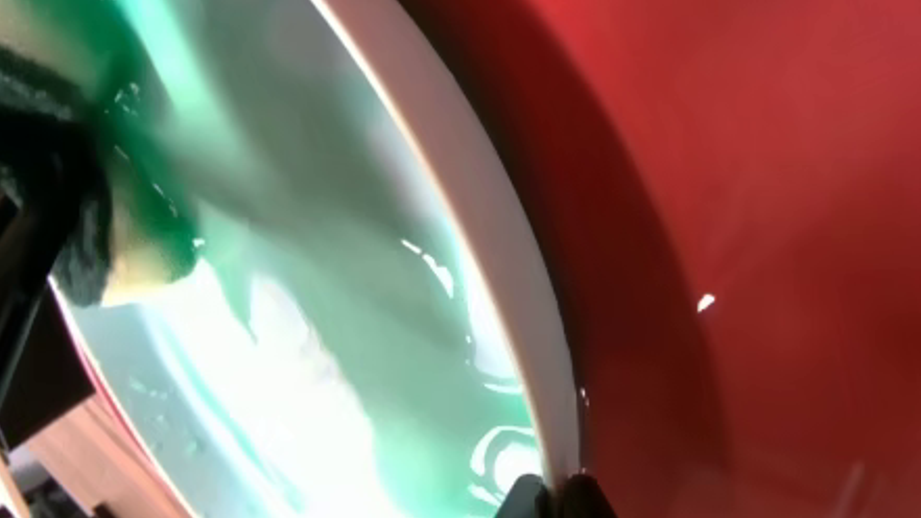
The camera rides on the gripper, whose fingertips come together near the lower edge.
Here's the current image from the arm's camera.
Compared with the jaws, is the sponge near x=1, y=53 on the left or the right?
Left

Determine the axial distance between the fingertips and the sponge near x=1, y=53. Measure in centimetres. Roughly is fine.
~7 cm

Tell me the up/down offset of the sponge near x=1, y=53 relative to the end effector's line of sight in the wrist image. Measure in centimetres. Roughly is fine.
Up 5 cm

